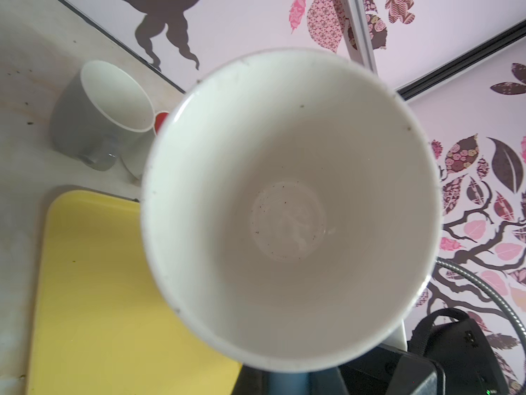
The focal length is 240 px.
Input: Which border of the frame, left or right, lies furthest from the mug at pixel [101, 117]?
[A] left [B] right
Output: [B] right
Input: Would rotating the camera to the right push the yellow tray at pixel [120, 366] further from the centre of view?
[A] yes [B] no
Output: [A] yes
